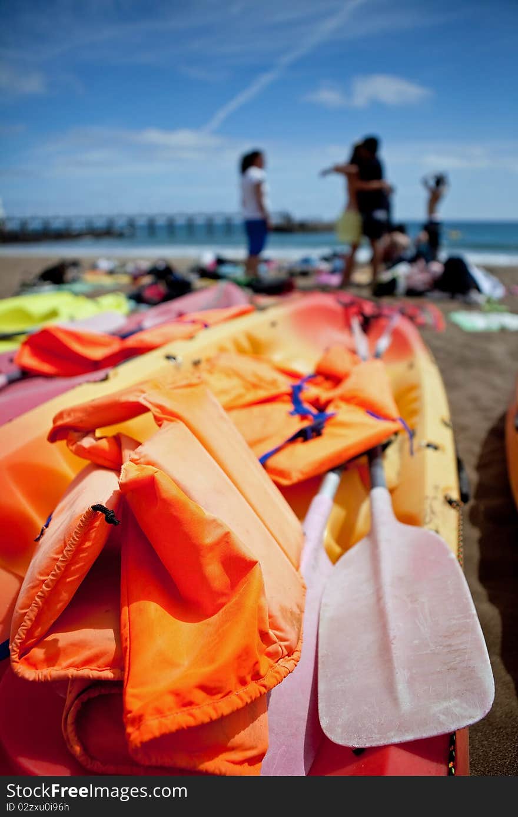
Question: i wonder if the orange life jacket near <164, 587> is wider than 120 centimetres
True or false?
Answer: false

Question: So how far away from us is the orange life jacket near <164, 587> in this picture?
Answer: 82.7 centimetres

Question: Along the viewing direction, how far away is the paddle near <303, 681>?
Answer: 94.1 centimetres

